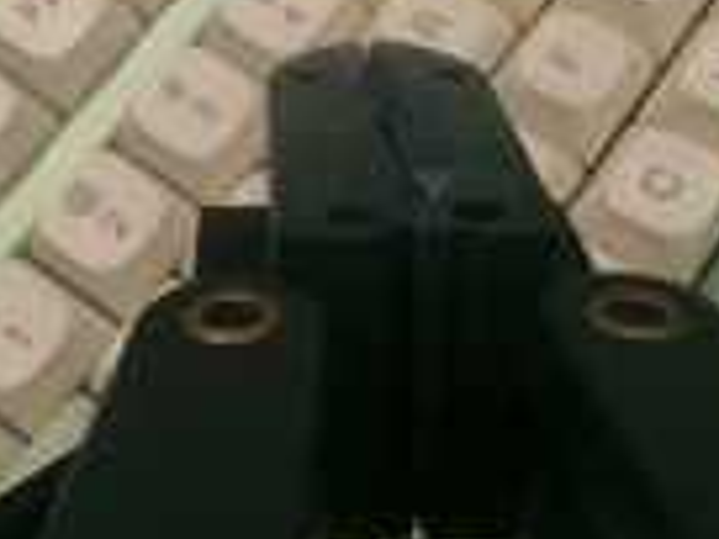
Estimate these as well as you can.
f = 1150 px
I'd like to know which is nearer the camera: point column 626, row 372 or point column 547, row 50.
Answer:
point column 626, row 372
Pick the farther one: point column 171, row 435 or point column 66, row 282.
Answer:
point column 66, row 282
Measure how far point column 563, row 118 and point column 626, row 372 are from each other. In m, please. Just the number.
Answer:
0.079
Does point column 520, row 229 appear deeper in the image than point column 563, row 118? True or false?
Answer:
False
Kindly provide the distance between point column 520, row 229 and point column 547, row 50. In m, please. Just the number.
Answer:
0.071
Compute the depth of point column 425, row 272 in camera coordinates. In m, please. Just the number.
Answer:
0.088
